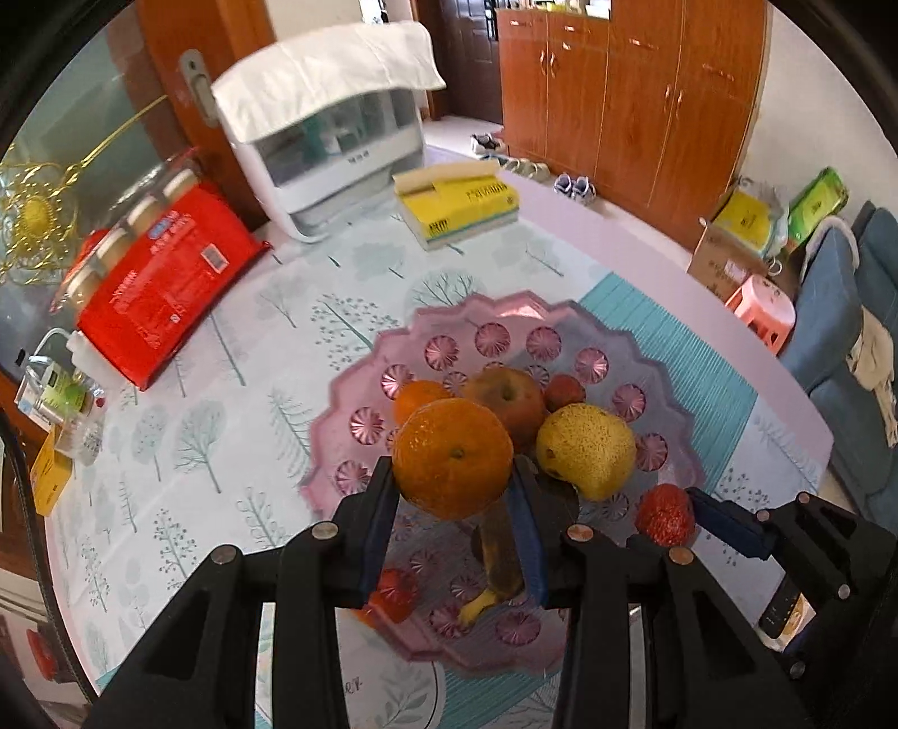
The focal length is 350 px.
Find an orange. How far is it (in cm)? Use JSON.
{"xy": [453, 451], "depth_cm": 9.6}
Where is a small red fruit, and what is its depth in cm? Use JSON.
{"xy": [665, 517], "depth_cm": 11.9}
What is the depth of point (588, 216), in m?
0.424
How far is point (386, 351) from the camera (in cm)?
26.8
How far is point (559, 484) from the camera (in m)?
0.211
